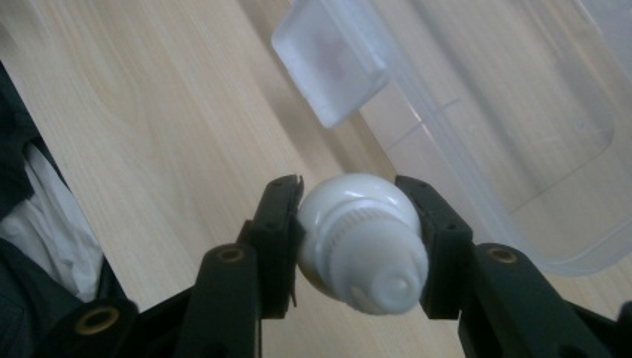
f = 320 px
estimated width of the small white bottle (cm) = 3
